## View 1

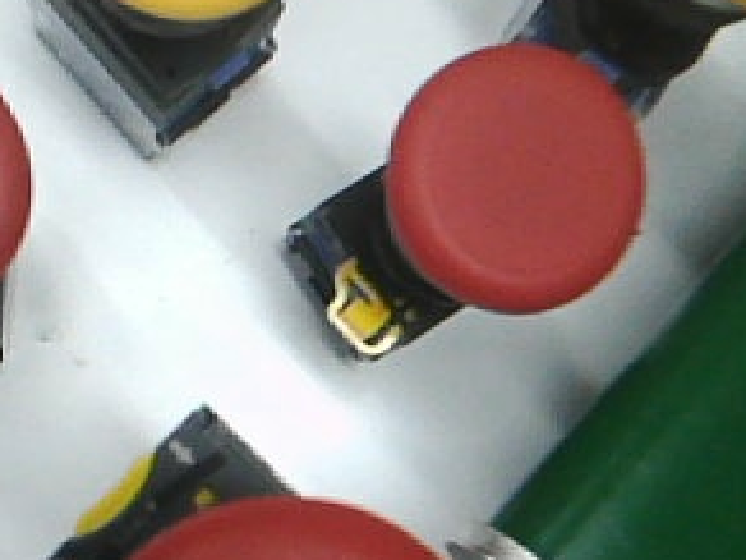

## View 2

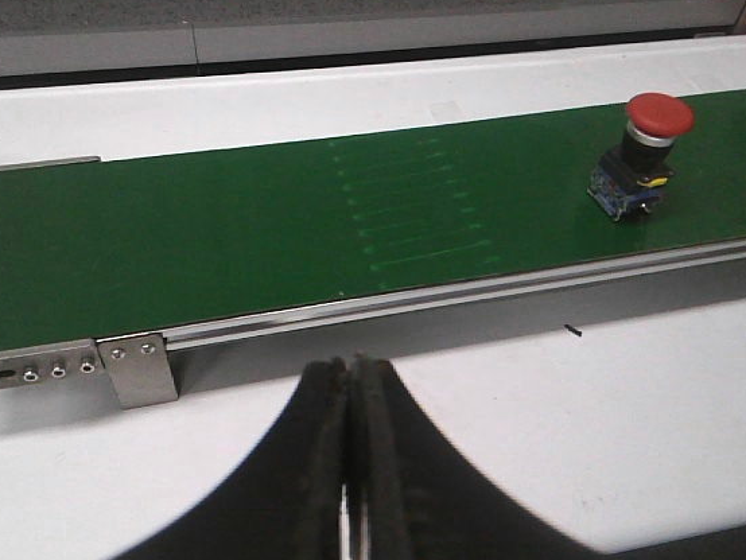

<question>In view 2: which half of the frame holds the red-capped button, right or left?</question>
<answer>right</answer>
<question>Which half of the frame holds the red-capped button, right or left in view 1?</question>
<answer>right</answer>
